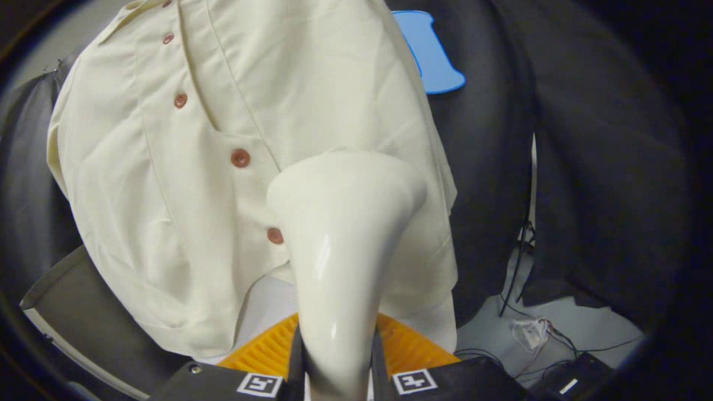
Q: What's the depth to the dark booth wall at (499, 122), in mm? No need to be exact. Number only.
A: 553
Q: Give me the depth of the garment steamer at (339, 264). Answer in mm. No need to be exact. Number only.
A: 107
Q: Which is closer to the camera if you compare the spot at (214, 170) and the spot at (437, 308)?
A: spot at (214, 170)
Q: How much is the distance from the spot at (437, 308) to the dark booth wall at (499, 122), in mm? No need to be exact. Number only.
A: 601
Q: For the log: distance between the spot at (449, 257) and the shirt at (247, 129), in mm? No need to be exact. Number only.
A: 197
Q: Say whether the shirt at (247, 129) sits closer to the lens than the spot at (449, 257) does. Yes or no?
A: yes
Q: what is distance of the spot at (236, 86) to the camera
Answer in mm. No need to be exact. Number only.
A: 140
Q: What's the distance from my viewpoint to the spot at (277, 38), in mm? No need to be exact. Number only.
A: 133
